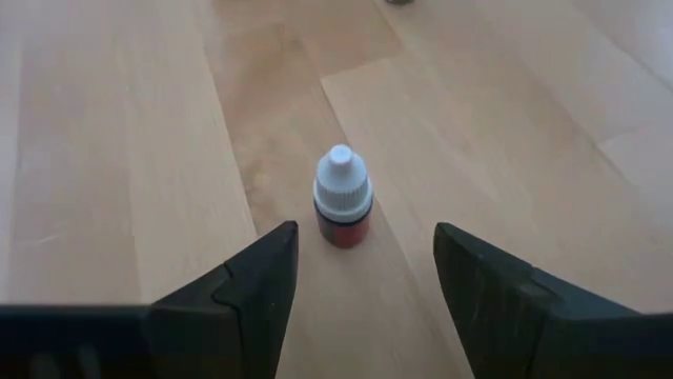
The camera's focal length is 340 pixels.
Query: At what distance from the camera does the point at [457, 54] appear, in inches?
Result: 6.6 in.
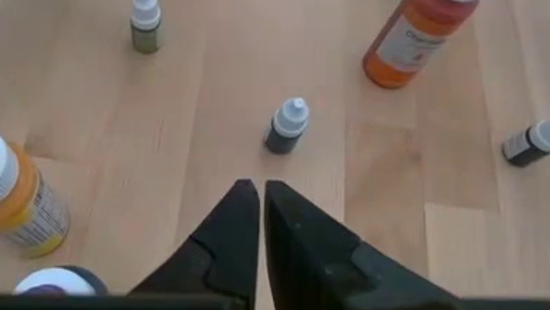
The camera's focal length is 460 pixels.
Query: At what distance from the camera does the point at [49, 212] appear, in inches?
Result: 7.7 in.
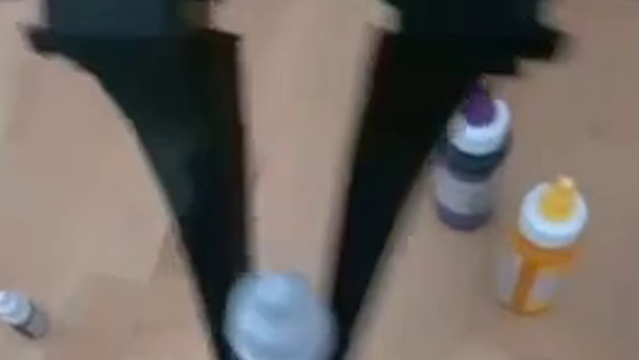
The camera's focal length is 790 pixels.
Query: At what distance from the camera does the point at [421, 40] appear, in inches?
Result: 5.2 in.
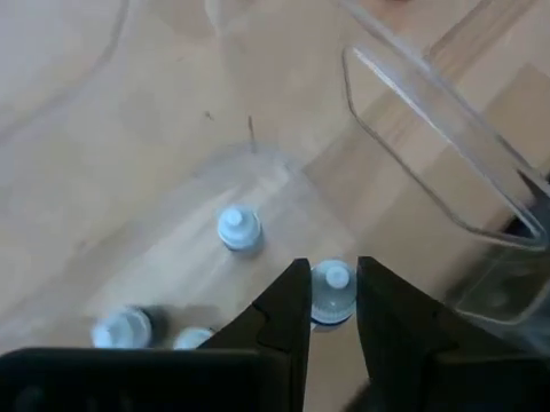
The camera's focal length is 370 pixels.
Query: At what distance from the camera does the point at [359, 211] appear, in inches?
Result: 7.7 in.
